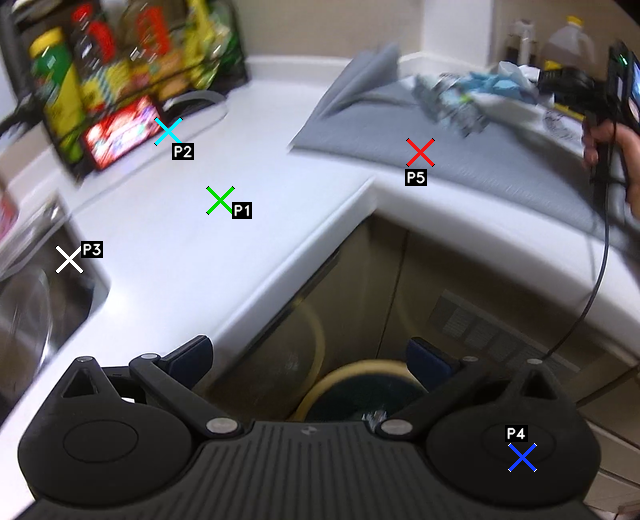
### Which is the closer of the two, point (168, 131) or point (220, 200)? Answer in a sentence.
The closer one is point (220, 200).

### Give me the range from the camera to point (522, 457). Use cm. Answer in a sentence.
The camera is 4.1 centimeters from point (522, 457).

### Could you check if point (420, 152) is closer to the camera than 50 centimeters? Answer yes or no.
Yes

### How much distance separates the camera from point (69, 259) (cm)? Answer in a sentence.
I'd estimate 28.6 centimeters.

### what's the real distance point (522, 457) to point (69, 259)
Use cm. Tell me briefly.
About 42.6 centimeters.

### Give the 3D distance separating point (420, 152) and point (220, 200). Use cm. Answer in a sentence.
I'd say 21.5 centimeters.

